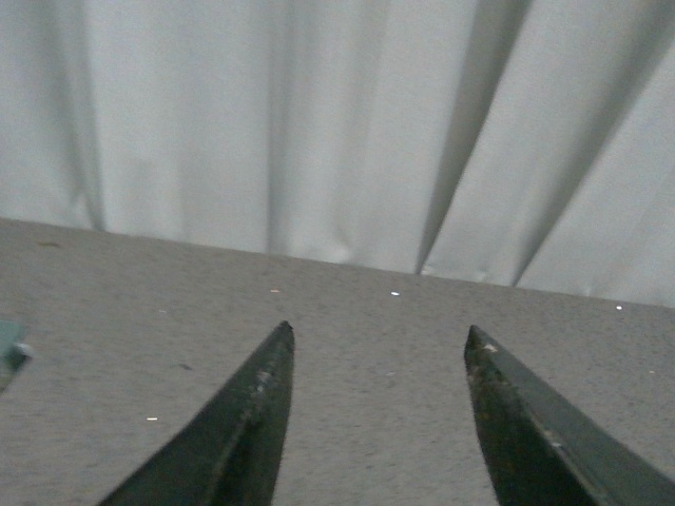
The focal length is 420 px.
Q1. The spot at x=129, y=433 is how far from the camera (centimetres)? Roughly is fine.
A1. 33

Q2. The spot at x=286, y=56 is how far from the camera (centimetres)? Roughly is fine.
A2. 41

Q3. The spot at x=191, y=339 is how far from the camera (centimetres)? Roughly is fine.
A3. 41

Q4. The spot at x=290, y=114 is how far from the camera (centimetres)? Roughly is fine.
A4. 44

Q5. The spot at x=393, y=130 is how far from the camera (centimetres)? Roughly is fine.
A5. 43

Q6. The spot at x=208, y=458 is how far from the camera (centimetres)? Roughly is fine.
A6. 6

